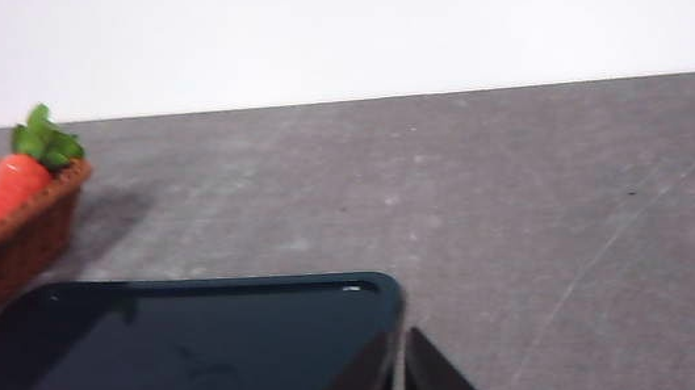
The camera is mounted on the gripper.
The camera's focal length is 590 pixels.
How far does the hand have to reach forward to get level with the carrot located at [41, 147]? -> Estimated 32.9 cm.
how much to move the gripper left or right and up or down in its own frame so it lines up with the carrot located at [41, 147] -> It's 26.6 cm left and 5.0 cm down in the gripper's frame.
